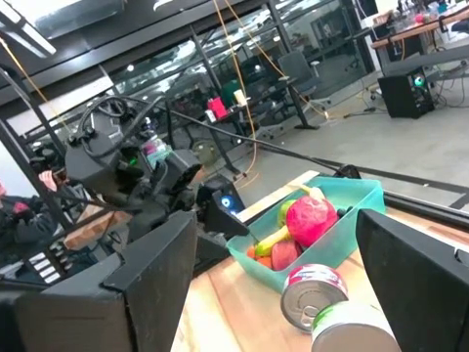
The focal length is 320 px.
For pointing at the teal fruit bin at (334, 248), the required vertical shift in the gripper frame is down.
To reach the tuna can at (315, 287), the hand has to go right.
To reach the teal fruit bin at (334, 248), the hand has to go right.
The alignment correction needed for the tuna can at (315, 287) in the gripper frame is 6 centimetres to the right and 21 centimetres down.
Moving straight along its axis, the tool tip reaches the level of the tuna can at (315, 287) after 21 centimetres.
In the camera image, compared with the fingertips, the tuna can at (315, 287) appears lower.
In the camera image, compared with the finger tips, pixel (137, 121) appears higher.
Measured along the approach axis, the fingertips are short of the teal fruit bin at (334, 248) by 33 centimetres.
